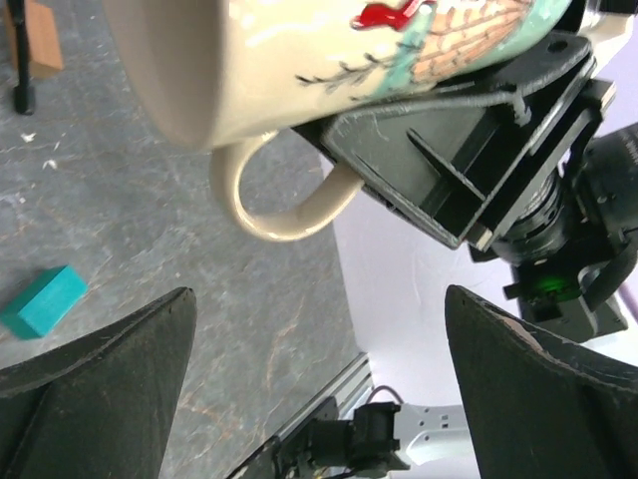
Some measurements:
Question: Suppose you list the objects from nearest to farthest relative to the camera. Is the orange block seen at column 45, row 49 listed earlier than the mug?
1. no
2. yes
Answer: 1

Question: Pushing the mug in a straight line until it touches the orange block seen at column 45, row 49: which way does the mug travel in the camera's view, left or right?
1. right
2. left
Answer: 2

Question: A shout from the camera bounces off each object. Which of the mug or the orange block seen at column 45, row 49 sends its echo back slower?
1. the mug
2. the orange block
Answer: 2

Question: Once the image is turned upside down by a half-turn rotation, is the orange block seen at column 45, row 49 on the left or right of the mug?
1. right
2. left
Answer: 1

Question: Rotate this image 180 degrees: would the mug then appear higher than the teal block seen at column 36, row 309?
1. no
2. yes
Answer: 1

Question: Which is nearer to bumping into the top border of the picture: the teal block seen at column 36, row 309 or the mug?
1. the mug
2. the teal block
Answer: 1

